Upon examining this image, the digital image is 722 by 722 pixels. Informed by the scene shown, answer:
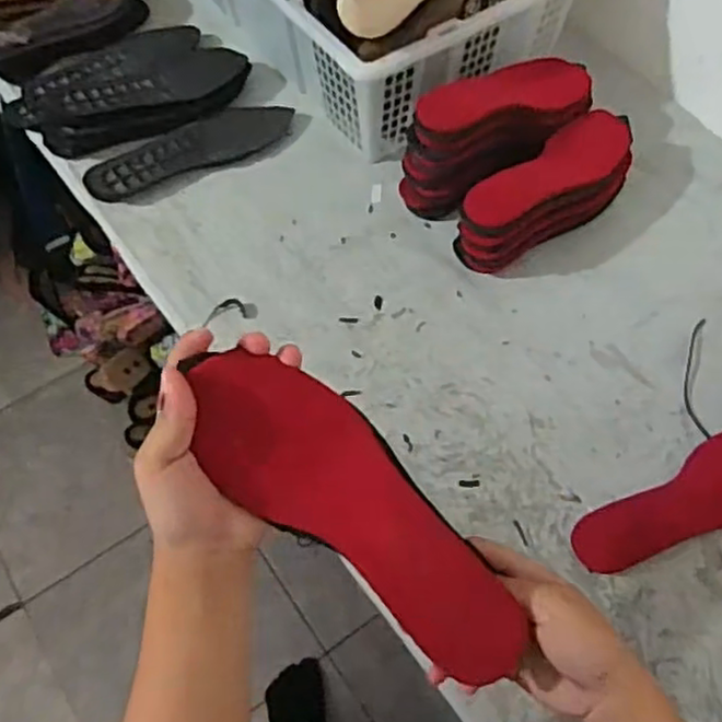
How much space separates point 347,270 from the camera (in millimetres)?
811

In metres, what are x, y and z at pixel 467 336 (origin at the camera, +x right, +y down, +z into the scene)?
(0.113, -0.026, 0.768)

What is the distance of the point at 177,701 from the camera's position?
387 millimetres

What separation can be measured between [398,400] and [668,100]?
0.55 m

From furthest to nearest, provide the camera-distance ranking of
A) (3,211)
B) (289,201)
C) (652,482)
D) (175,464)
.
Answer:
1. (3,211)
2. (289,201)
3. (652,482)
4. (175,464)

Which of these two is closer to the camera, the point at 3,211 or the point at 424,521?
the point at 424,521

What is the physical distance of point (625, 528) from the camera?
649 mm

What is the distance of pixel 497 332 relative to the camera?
77.0 centimetres

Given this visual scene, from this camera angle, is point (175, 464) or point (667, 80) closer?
point (175, 464)

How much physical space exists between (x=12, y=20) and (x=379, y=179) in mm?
512

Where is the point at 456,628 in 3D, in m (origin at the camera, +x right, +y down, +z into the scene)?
(0.053, 0.147, 0.397)

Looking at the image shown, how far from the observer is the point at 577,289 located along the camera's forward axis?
803mm

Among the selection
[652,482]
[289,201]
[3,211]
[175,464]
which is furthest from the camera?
[3,211]

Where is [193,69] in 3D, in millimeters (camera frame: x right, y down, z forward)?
(-214, -373, 948)

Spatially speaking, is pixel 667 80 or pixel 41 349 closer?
pixel 667 80

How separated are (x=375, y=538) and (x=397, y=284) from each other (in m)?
0.45

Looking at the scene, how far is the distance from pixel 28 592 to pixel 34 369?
489 mm

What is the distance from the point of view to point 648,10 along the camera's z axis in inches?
34.19

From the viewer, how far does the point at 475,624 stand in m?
0.40

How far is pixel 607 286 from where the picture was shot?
31.76 inches

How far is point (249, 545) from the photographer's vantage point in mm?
414

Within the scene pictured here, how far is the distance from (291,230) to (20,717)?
107.1 centimetres

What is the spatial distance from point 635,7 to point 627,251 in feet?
1.00
